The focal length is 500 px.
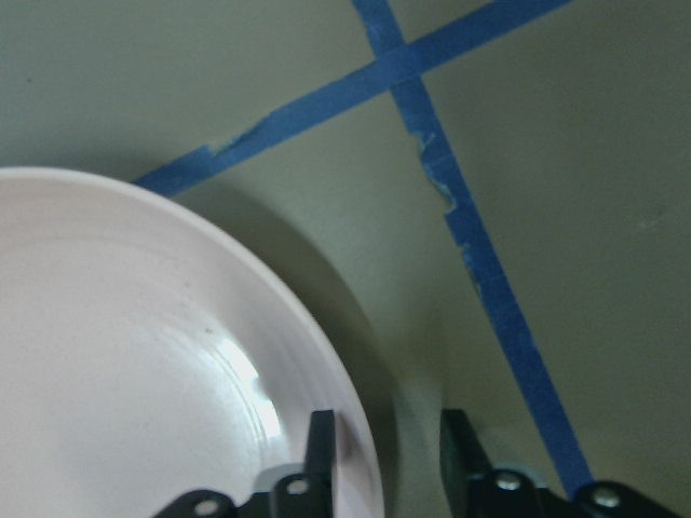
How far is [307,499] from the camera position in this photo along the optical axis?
108mm

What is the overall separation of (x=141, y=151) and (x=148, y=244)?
32mm

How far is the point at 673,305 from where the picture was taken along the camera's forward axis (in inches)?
5.92

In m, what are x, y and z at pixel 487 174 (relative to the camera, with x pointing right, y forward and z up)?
(0.042, 0.151, 0.025)

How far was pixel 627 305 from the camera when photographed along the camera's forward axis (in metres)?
0.152

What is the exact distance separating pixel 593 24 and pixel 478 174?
5.3 centimetres

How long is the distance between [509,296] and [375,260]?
43mm

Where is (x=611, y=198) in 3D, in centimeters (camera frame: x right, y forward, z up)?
(7.8, 14.9, 1.8)

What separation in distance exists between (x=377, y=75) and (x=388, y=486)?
13.2 cm

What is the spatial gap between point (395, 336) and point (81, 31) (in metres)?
0.139

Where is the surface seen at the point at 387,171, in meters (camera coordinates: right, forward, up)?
(0.011, 0.154, 0.027)

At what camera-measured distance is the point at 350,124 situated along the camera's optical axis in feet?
0.503

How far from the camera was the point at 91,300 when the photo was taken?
0.159 m

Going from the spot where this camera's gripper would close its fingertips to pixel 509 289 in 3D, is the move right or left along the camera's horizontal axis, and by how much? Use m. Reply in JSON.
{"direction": "right", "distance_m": 0.037}

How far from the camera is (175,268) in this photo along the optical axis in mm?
154

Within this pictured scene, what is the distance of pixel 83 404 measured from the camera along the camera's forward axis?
16.5 cm

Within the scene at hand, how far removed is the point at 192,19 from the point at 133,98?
0.031 meters

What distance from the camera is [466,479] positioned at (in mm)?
119

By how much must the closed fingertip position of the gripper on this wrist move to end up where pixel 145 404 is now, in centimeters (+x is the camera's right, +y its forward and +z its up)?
(-7.9, 0.3, 1.1)

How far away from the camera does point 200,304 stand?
0.156 meters

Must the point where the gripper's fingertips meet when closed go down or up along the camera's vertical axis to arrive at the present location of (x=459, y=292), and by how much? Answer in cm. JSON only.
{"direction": "up", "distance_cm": 4.8}

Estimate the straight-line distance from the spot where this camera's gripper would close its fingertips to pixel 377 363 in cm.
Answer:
2.5
